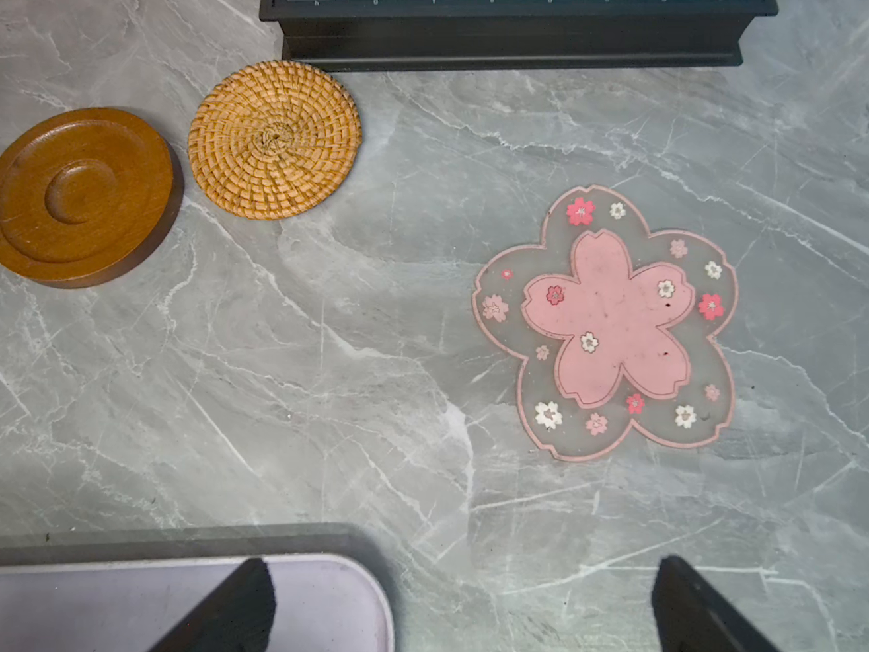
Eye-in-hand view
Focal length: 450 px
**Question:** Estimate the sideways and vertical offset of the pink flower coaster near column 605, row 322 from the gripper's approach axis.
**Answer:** 8.5cm to the right, 2.6cm down

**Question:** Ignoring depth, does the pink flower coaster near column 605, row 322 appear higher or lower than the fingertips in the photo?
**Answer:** Higher

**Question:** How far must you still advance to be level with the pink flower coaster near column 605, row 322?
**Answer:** Roughly 16.7cm

